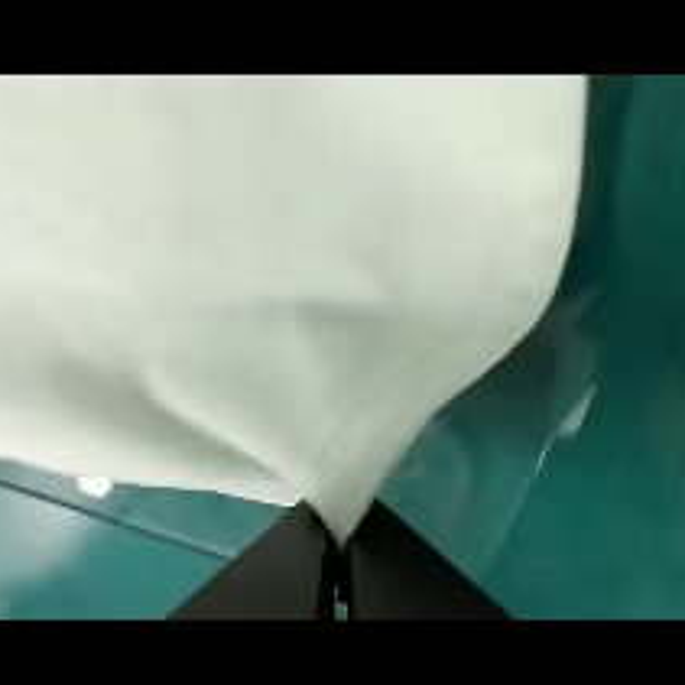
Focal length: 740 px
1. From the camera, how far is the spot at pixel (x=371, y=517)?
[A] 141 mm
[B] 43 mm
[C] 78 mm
[A] 141 mm
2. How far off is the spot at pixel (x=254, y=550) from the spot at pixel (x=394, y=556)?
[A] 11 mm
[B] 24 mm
[B] 24 mm
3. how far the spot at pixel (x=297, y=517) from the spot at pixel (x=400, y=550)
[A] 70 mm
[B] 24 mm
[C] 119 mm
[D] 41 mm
[B] 24 mm
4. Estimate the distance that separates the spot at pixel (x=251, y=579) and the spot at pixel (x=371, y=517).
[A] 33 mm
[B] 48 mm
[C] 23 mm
[A] 33 mm
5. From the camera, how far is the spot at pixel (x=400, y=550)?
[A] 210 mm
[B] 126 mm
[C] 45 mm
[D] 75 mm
[B] 126 mm
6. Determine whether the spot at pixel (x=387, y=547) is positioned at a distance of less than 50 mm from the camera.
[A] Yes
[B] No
[B] No
